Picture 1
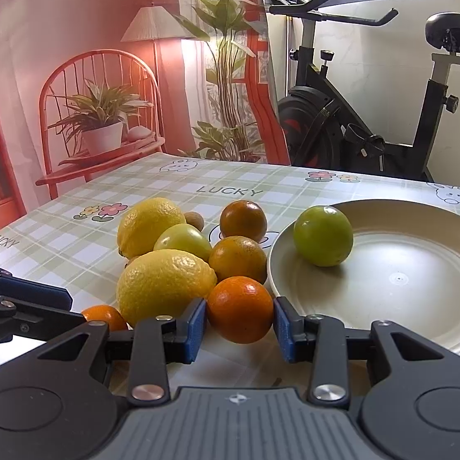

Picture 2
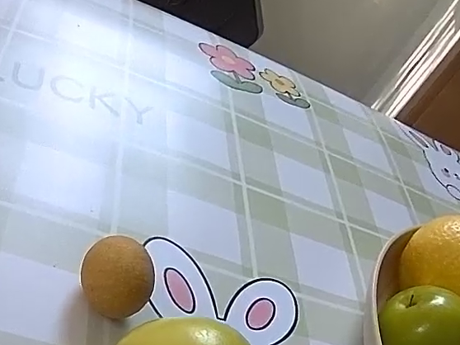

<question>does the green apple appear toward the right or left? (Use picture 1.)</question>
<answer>right</answer>
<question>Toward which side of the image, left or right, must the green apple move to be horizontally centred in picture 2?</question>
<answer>left</answer>
